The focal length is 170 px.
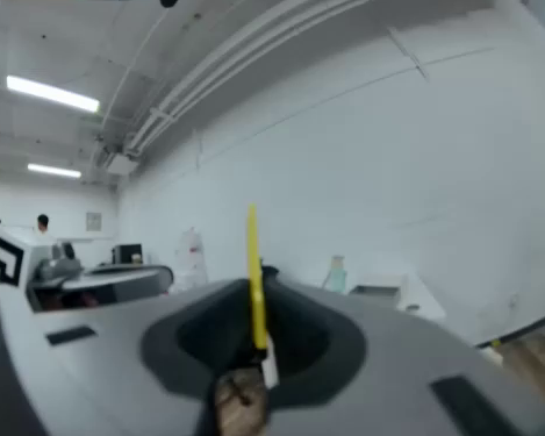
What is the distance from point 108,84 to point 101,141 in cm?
96.5

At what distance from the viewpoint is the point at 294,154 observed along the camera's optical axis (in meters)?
1.337

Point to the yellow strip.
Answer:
(255,274)

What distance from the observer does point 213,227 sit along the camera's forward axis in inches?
71.05

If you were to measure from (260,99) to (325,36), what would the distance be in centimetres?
93.4

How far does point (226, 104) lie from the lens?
1784 millimetres

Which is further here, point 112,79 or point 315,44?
point 112,79

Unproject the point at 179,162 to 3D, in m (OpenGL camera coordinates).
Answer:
(-1.333, 0.780, -2.207)

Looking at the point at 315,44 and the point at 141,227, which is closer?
the point at 315,44

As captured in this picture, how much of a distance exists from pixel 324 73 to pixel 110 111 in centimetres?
338.2

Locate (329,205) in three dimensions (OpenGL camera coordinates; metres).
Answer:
(0.403, 0.085, -1.213)

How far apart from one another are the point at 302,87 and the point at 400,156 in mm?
999

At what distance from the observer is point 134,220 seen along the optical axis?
10.323 ft

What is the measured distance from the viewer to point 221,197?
1744 mm

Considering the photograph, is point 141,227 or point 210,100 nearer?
point 210,100

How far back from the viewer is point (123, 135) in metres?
2.303

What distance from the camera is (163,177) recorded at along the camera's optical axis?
245.3 cm

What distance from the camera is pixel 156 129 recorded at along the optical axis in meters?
1.840
